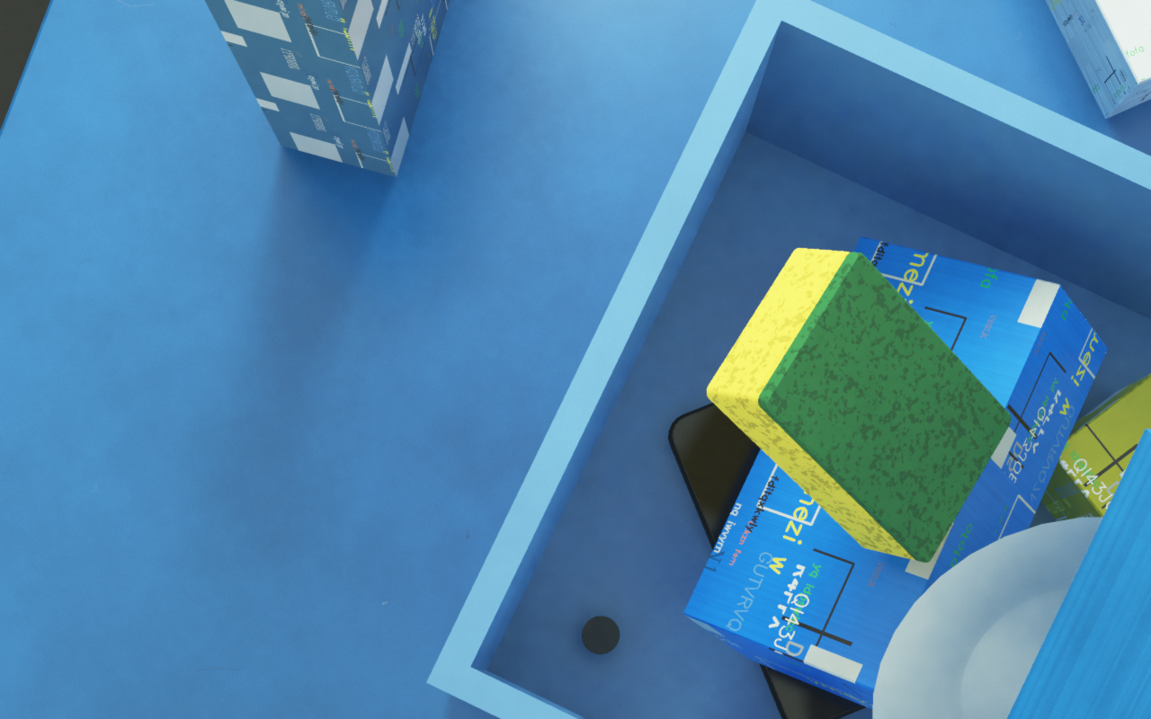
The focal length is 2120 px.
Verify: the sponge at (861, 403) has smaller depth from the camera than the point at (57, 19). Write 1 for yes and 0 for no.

1

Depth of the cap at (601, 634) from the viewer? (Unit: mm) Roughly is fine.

939

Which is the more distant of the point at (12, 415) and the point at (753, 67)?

point at (12, 415)

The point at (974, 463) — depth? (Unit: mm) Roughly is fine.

818

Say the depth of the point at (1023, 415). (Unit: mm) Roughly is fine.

858

